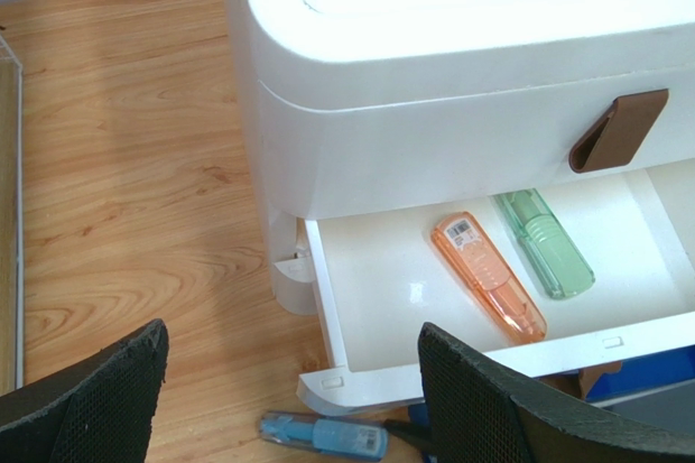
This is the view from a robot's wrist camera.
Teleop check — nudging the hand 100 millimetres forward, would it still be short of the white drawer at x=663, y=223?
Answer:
Yes.
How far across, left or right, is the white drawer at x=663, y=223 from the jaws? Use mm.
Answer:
228 millimetres to the right.
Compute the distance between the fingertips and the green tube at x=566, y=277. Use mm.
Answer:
199 millimetres.
